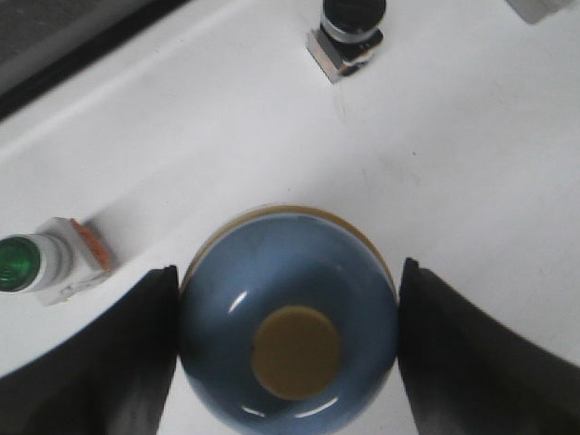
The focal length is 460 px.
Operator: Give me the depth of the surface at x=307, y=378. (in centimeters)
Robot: ~9.9cm
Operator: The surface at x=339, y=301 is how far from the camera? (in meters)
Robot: ~0.102m
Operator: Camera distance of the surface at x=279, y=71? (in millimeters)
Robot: ~297mm
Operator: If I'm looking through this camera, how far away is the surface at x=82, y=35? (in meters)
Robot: ~0.274m
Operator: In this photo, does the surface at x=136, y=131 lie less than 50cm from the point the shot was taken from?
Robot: Yep
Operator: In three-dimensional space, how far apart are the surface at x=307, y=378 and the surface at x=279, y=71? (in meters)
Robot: ~0.237m
